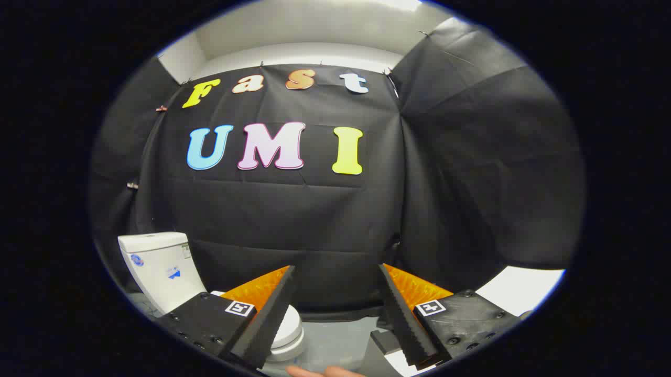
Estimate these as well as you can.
<question>Could you work out the distance between point column 397, row 92 and point column 227, row 221?
[A] 154.1cm
[B] 329.2cm</question>
<answer>[A] 154.1cm</answer>
<question>Distance from camera to point column 397, row 92 minus distance to point column 399, row 209: what is it?
[A] 36.7cm
[B] 18.7cm</question>
<answer>[B] 18.7cm</answer>
<question>Which of these two is further from the camera: point column 287, row 209, point column 400, row 165?
[A] point column 400, row 165
[B] point column 287, row 209</question>
<answer>[A] point column 400, row 165</answer>
<question>For point column 227, row 221 and point column 332, row 77, whose distance to the camera is larger?
[A] point column 227, row 221
[B] point column 332, row 77</question>
<answer>[B] point column 332, row 77</answer>
<question>How far do you reckon point column 287, row 209 is from point column 256, row 144?
[A] 22.3cm
[B] 90.5cm
[C] 45.0cm
[D] 182.3cm</question>
<answer>[C] 45.0cm</answer>
<question>What depth does the camera see point column 256, row 144 at?
[A] 46.4cm
[B] 83.3cm</question>
<answer>[B] 83.3cm</answer>
